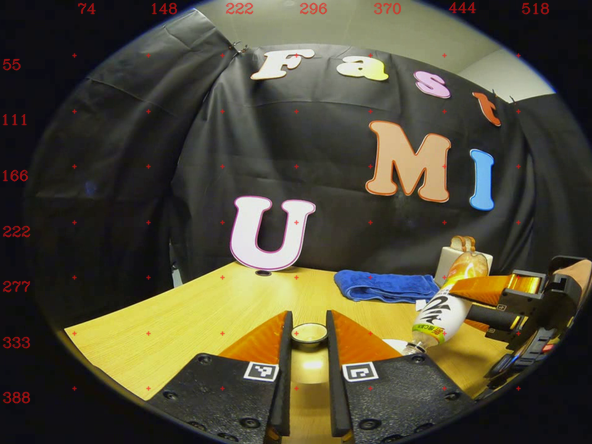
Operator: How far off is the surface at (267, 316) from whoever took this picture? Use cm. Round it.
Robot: 35cm
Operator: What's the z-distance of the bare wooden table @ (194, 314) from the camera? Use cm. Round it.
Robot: 31cm
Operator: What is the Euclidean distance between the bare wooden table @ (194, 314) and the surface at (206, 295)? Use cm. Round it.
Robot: 10cm
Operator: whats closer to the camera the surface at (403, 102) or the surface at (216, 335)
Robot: the surface at (216, 335)
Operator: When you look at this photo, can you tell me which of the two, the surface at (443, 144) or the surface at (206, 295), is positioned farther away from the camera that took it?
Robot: the surface at (443, 144)
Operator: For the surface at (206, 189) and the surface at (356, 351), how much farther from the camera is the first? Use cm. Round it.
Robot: 61cm
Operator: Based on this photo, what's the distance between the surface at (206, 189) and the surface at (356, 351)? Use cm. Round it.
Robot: 75cm
